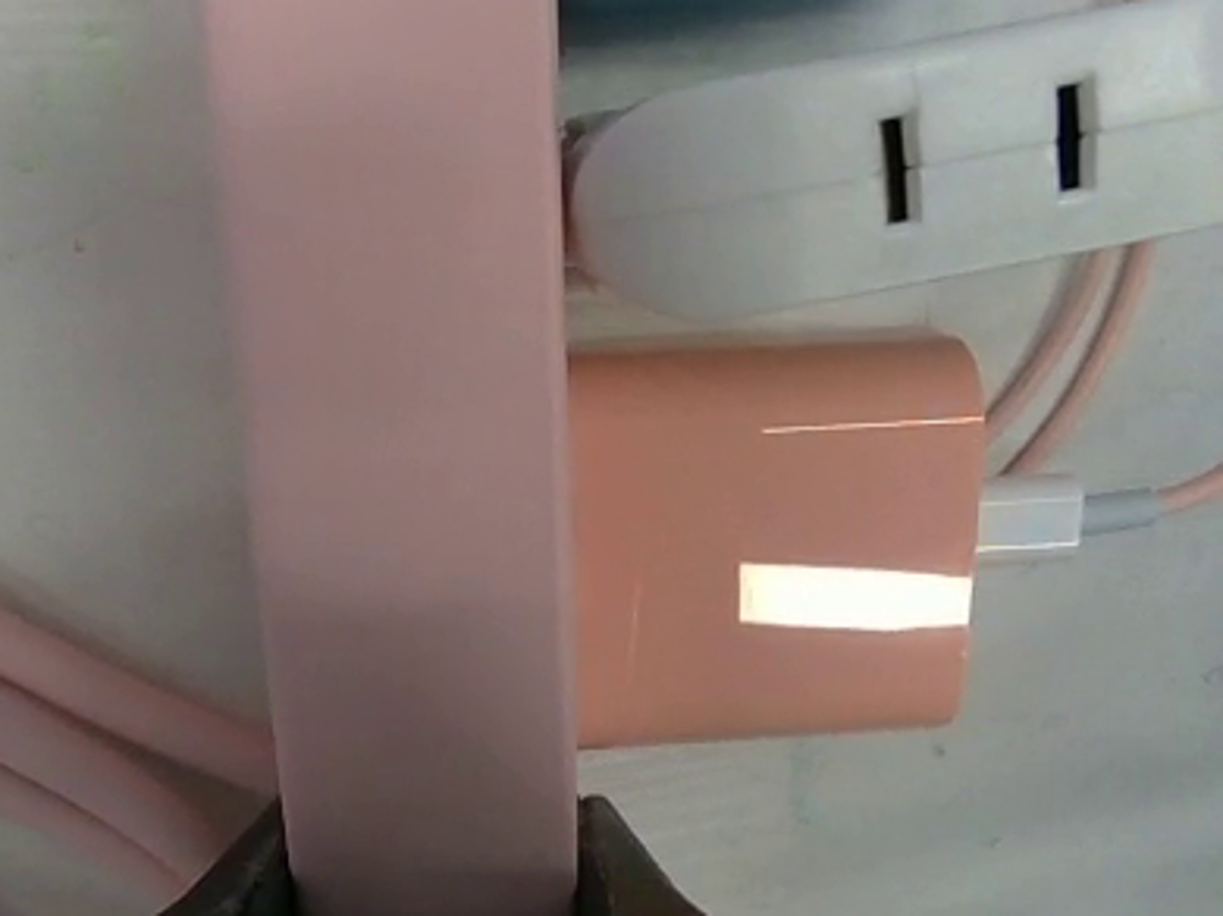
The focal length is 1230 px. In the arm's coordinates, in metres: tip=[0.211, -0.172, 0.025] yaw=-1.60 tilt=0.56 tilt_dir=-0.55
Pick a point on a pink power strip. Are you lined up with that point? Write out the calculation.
Pink power strip: at (393, 318)
Spot straight below the gripper: (454, 811)
Gap right in the picture ≈ -0.013 m
Gap up in the picture ≈ 0.063 m
Picture right, in the arm's axes = (cos(yaw), sin(yaw)) = (cos(-1.60), sin(-1.60)) = (-0.029, -1.000)
Picture up, in the arm's axes = (-sin(yaw), cos(yaw)) = (1.000, -0.029)
Move = gap right * picture right + gap up * picture up = -0.013 * (-0.029, -1.000) + 0.063 * (1.000, -0.029) = (0.063, 0.011) m
New position = tip + move = (0.211, -0.172) + (0.063, 0.011) = (0.274, -0.161) m
Length of the move = sqrt(0.063^2 + 0.011^2) = 0.064 m
Lined up (within 0.02 m)? 0.064 >= 0.02, so no
